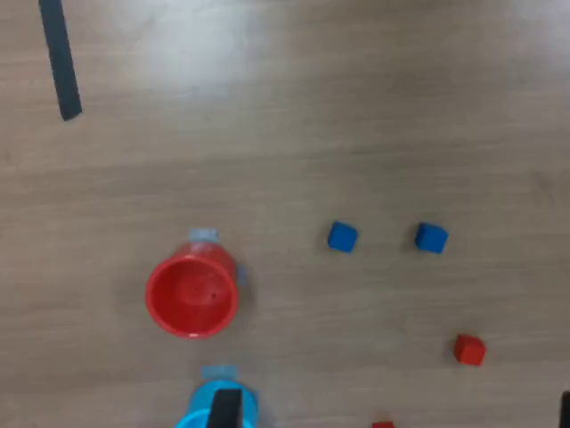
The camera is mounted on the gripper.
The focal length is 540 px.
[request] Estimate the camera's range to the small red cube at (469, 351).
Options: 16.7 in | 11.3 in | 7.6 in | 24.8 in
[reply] 24.8 in
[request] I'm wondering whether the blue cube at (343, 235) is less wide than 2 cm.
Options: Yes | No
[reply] No
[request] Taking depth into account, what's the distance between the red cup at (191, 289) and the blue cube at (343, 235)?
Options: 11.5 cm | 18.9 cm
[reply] 18.9 cm
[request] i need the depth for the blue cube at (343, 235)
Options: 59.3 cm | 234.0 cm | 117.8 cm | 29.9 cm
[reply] 59.3 cm
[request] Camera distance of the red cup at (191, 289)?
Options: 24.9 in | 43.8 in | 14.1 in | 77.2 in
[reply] 24.9 in
